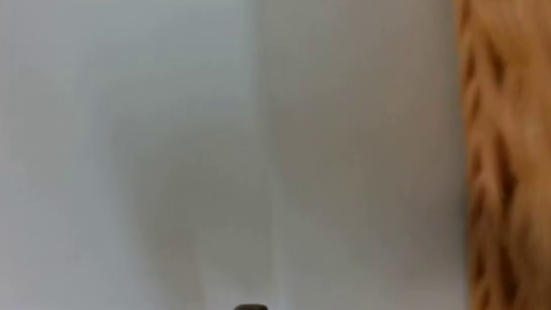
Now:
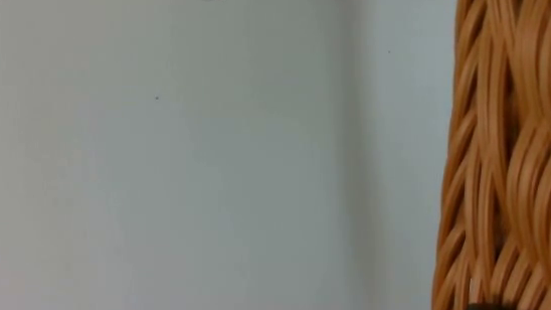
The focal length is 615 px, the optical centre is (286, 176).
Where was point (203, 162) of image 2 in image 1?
out of view
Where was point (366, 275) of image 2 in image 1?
out of view
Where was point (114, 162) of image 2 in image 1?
out of view
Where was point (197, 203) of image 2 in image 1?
out of view
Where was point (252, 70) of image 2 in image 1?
out of view
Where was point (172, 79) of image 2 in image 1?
out of view
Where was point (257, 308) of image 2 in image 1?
out of view
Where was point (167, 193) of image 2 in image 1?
out of view
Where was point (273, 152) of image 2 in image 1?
out of view
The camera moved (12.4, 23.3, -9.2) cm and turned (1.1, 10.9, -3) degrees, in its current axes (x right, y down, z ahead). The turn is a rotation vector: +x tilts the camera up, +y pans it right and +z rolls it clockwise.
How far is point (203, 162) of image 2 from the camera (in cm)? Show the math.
In image 1: out of view, so can't triangulate
Depth ≈ 31.5 cm
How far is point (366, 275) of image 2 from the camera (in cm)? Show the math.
In image 1: out of view, so can't triangulate
Depth ≈ 36.4 cm
